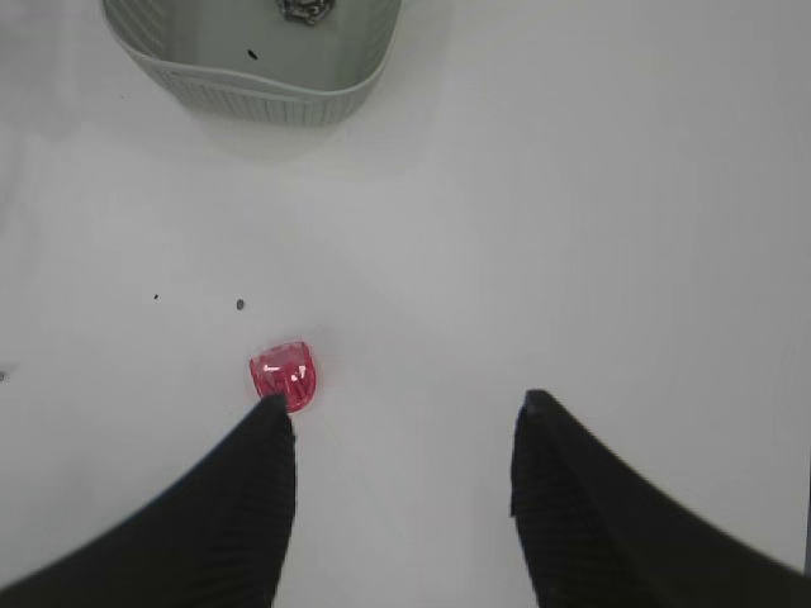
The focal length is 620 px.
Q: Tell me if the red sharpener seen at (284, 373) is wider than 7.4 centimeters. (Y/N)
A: N
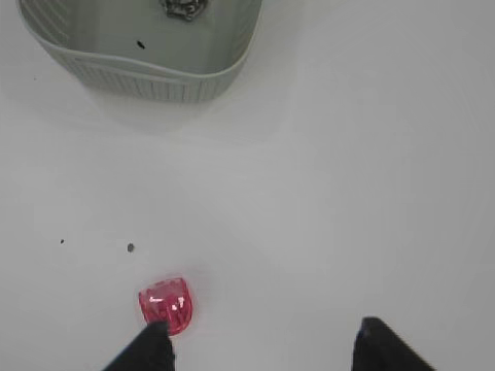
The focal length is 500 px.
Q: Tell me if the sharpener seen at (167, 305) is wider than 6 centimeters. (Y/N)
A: N
